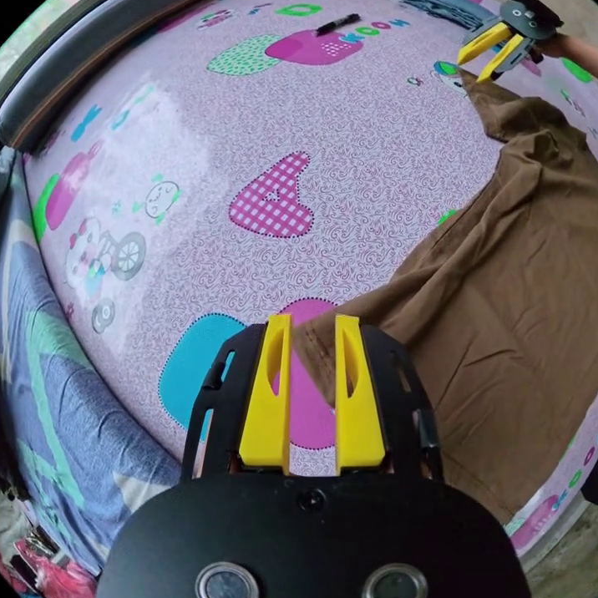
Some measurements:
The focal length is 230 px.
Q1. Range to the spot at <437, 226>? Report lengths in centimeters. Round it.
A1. 20

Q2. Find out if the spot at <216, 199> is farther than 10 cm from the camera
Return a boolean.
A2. True

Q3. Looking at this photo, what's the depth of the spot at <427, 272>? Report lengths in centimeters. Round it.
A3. 20

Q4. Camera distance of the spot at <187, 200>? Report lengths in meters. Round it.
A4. 0.23

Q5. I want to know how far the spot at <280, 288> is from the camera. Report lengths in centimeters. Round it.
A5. 22

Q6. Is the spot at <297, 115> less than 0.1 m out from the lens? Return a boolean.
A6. False

